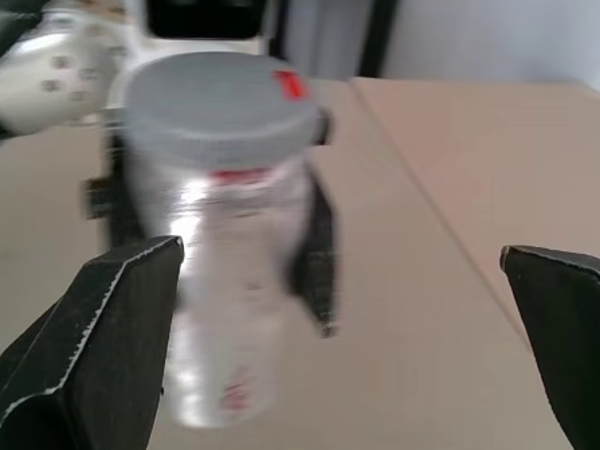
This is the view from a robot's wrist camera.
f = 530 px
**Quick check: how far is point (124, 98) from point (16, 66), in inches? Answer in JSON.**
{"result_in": 5.3}

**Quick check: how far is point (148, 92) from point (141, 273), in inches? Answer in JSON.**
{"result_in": 2.6}

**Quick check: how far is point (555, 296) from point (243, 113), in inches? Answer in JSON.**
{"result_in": 3.0}

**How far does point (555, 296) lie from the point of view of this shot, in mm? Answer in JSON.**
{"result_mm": 85}

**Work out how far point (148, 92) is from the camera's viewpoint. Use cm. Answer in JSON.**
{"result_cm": 13.1}

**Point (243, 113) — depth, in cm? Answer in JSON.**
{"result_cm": 12.4}

